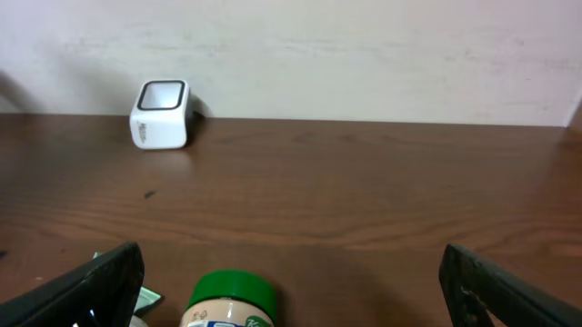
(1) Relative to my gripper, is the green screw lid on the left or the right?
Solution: left
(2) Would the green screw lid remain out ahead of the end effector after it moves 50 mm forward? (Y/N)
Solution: Y
